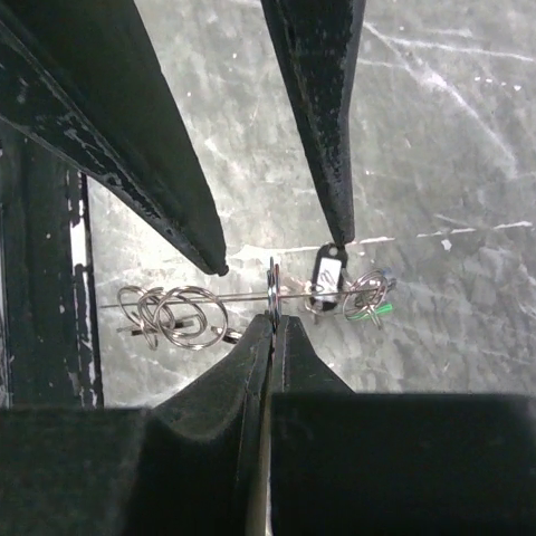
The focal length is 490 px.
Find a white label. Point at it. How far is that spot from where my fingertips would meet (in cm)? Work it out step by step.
Where the fingertips would meet: at (279, 326), depth ~ 14.9 cm
White label: at (329, 265), depth ~ 34.5 cm
Ahead = object depth - fingertip depth = 34.5 - 14.9 = 19.6 cm
Right of the fingertips ~ 2.8 cm
Down from the fingertips ~ -1.9 cm
Total distance = sqrt(ahead**2 + right**2 + down**2) = sqrt(19.6**2 + 2.8**2 + (-1.9)**2) = 19.9 cm
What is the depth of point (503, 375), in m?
0.34
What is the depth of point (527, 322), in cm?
34.0
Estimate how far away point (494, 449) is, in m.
0.03
